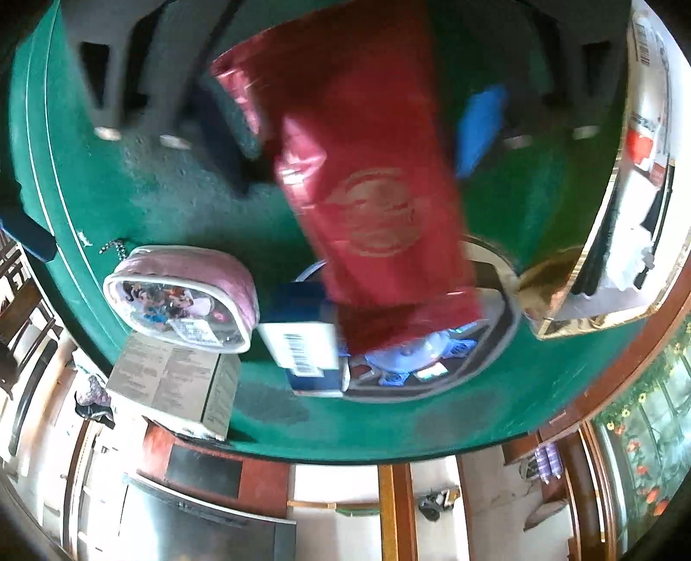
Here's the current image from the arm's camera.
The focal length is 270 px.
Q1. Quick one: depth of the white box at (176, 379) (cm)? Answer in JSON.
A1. {"result_cm": 12.9}

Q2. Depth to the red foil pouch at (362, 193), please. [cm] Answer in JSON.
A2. {"result_cm": 8.7}

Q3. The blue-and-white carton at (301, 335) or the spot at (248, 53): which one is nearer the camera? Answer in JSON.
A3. {"result": "spot at (248, 53)"}

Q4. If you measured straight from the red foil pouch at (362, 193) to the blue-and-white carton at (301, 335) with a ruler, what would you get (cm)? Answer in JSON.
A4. {"result_cm": 6.7}

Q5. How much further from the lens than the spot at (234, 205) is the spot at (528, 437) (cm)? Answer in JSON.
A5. {"result_cm": 82.1}

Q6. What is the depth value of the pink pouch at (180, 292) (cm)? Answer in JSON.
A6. {"result_cm": 10.9}

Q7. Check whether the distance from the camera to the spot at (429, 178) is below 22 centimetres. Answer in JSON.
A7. {"result": true}

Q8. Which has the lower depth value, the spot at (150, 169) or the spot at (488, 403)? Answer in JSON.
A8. {"result": "spot at (150, 169)"}

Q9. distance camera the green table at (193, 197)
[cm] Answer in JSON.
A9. {"result_cm": 11.6}

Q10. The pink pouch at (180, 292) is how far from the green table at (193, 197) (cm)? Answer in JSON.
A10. {"result_cm": 4.8}

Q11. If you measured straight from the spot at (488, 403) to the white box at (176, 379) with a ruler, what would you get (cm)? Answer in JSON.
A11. {"result_cm": 33.6}

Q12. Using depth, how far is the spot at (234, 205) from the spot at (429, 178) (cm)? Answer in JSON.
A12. {"result_cm": 9.1}

